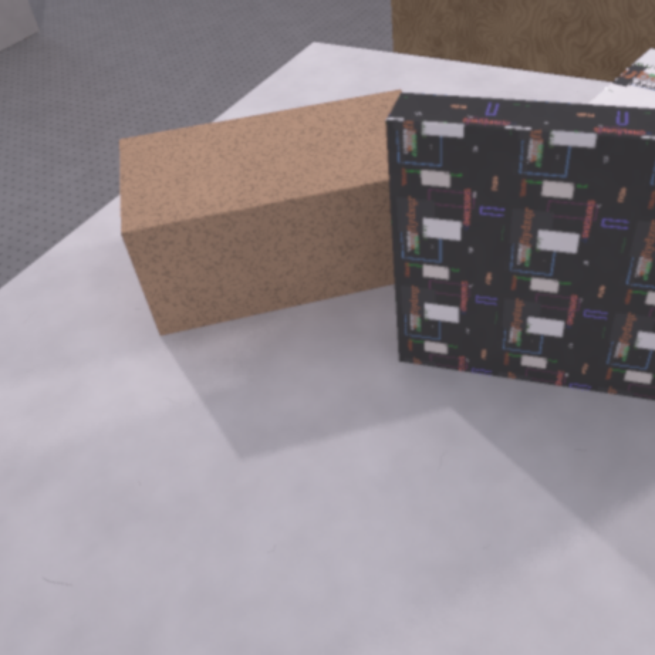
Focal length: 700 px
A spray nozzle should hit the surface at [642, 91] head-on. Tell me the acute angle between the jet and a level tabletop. 90 degrees
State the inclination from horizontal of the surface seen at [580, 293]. 90 degrees
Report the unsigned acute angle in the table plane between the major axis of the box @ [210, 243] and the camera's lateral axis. 12 degrees
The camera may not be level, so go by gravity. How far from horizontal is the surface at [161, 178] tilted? 0 degrees
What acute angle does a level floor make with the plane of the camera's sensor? 47 degrees
